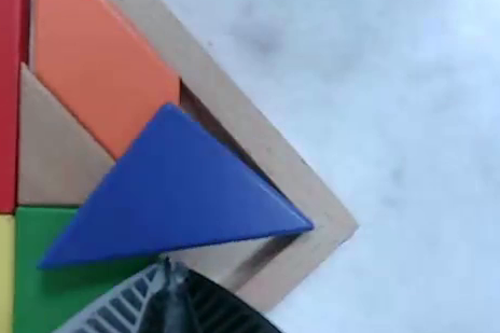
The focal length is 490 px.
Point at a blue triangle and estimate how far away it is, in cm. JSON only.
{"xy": [179, 191], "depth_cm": 10.6}
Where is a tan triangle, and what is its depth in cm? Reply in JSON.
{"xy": [64, 163], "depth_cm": 10.9}
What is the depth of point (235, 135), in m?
0.114
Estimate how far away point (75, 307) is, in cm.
11.1
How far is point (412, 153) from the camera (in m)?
0.123
